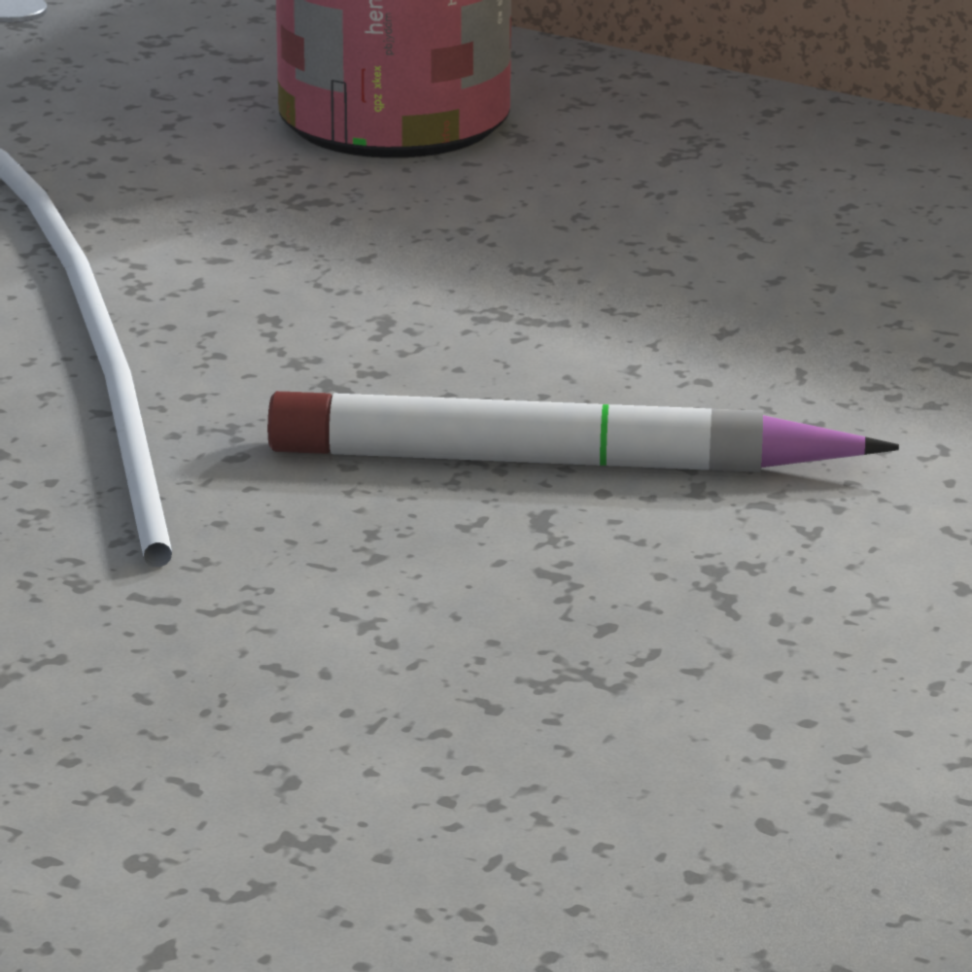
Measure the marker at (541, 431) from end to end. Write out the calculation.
Real size ≈ 14.1 cm
Edge pixels: (267, 420), (898, 447)
Size in pixels = √((898 − 267)² + (447 − 420)²) = 632 px
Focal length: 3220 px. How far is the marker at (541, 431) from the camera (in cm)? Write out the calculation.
Depth = focal length × real size ÷ size in pixels = 3220 × 14.1 ÷ 632 = 71.8 cm
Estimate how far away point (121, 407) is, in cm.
73.8
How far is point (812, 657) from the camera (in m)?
0.650
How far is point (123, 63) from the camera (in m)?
0.962
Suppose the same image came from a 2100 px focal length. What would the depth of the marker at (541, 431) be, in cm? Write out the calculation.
Depth = focal length × real size ÷ size in pixels = 2100 × 14.1 ÷ 632 = 46.9 cm
